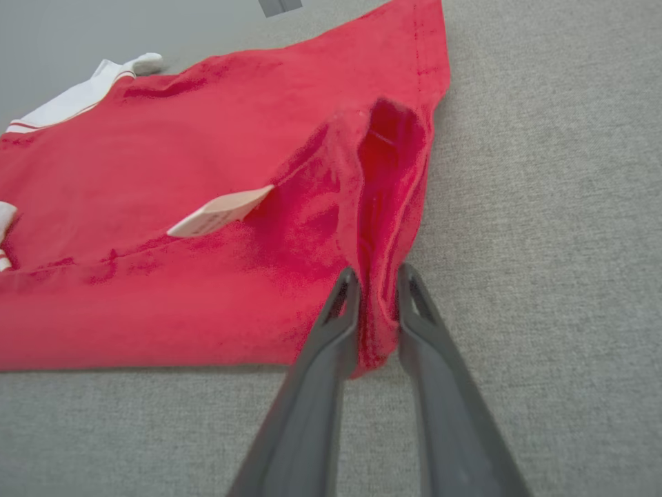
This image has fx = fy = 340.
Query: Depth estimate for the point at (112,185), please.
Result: Roughly 23.1 centimeters.
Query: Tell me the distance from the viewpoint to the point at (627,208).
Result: Roughly 12.1 centimeters.
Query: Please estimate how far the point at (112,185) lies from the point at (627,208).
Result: Roughly 28.1 centimeters.
